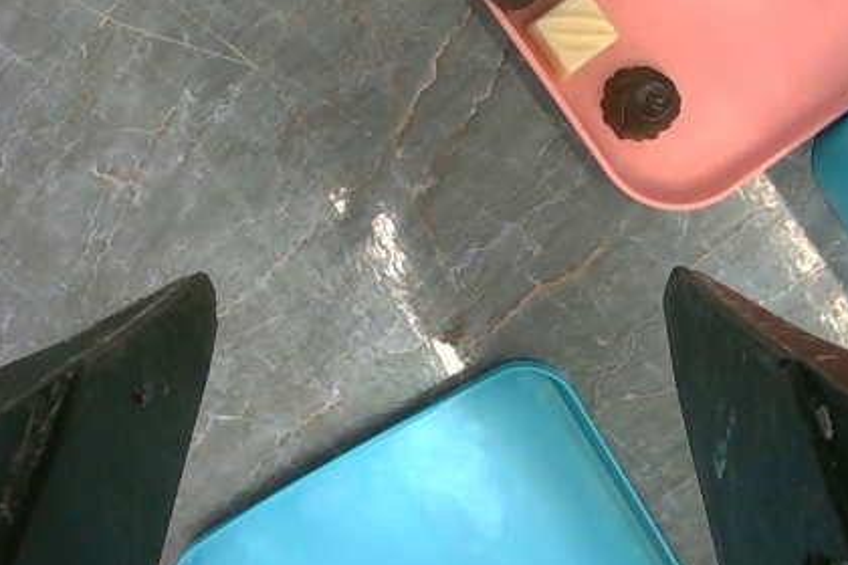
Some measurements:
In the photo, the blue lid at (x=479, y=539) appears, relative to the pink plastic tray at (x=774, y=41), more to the left.
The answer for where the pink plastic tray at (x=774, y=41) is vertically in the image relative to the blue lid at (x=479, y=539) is up.
